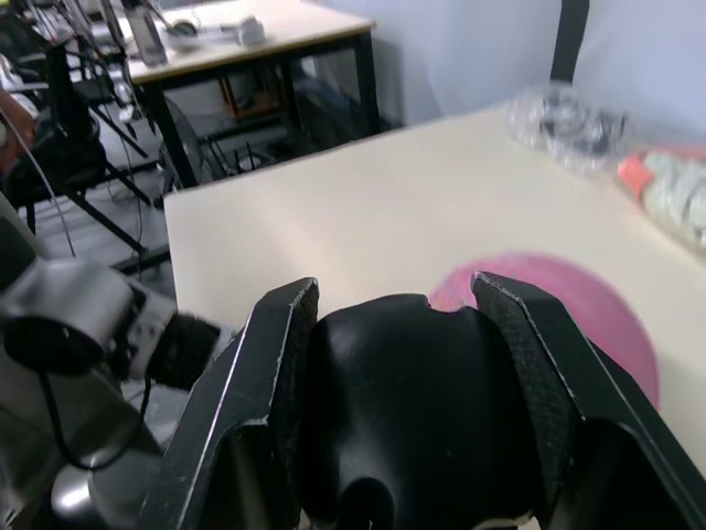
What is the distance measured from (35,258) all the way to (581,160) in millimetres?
733

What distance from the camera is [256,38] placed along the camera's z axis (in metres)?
1.430

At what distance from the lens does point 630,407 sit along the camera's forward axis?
0.189 ft

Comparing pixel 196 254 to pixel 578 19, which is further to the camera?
pixel 578 19

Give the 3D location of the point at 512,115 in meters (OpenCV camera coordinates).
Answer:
(0.303, -0.281, 0.825)

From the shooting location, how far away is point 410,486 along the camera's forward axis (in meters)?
0.062

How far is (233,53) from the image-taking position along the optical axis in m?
1.385

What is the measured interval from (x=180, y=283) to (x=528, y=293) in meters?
0.601

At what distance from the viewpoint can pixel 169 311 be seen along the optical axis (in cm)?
34.2

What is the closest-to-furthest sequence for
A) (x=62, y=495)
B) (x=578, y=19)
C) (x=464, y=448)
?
(x=464, y=448) → (x=62, y=495) → (x=578, y=19)

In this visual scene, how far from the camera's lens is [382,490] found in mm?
62

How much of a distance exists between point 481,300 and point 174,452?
66 mm

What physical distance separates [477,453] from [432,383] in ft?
0.042

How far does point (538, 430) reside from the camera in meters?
0.067

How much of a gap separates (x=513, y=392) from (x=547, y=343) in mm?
12

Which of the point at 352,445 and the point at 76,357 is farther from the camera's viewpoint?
the point at 76,357

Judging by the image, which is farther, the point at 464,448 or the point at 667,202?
the point at 667,202

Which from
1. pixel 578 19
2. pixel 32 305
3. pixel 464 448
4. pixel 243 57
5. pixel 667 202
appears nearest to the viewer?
pixel 464 448

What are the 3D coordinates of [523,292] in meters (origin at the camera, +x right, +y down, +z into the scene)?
(0.032, 0.006, 0.081)

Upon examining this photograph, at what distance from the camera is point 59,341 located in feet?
0.985

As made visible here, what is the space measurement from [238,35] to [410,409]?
5.252ft

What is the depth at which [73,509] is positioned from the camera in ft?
1.372

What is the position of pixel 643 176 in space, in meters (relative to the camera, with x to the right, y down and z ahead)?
(0.406, -0.120, 0.599)
